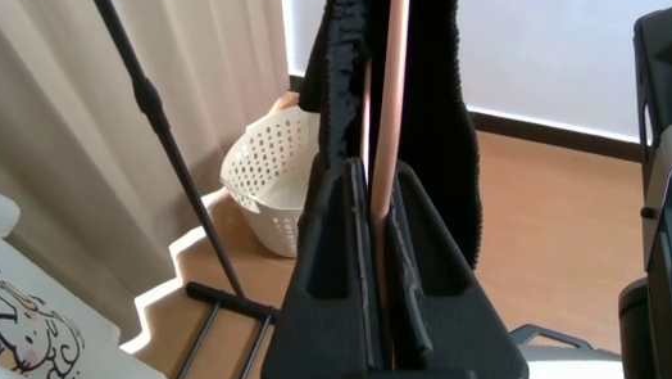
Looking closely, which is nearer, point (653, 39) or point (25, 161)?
point (653, 39)

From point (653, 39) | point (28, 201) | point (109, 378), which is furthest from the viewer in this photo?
point (28, 201)

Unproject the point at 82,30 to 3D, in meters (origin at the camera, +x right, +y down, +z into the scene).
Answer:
(-0.470, -0.296, 0.784)

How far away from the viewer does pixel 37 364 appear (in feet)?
1.60

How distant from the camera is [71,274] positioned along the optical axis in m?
0.89

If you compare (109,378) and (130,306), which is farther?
(130,306)

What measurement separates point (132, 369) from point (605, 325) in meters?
1.17

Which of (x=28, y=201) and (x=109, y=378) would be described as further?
(x=28, y=201)

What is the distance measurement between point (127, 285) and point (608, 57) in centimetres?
156.9

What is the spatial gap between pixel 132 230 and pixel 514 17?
126.2 cm

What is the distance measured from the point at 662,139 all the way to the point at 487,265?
95.6 centimetres

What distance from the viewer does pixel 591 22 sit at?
1.23 meters

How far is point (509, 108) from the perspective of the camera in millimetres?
1541

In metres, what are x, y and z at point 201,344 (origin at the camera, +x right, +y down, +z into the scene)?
(-0.367, 0.428, 1.159)

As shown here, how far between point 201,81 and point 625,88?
1317mm

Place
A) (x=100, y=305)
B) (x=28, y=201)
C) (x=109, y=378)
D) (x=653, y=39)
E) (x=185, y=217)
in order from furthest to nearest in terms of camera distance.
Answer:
1. (x=185, y=217)
2. (x=100, y=305)
3. (x=28, y=201)
4. (x=109, y=378)
5. (x=653, y=39)

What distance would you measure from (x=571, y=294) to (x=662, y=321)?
3.246 feet

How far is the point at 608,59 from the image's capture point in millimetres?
1285

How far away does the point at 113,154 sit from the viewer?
3.276ft

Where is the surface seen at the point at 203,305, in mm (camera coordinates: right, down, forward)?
(-389, 341, 1244)

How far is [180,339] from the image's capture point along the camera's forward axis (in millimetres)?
1179

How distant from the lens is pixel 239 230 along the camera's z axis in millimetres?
1411

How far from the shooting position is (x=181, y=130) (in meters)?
1.20
